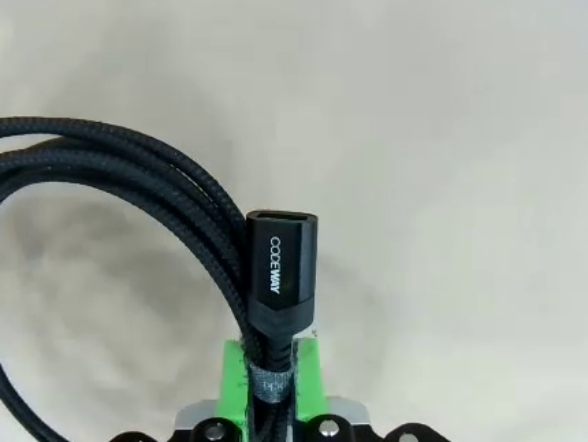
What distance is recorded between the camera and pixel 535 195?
0.187 meters

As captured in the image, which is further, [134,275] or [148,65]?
[134,275]

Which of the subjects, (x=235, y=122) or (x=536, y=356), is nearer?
(x=235, y=122)

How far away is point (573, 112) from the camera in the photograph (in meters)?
0.179

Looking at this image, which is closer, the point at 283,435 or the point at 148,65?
the point at 283,435

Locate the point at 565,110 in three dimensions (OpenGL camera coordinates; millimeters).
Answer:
(111, 46, -179)

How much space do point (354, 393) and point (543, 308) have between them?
0.093 m

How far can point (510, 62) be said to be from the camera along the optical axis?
17.3 centimetres

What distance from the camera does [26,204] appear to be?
18.0 centimetres

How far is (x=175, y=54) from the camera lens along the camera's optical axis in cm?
16.7

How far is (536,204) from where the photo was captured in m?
0.188

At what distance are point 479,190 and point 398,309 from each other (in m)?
0.058

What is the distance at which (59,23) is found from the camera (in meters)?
0.162

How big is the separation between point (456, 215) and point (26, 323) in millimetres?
187

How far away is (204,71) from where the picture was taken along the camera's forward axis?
17.0 centimetres

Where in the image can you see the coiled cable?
(45, 160)

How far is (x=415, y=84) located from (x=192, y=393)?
0.514ft

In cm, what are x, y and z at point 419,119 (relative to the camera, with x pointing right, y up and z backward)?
(4.6, 3.8, -17.8)
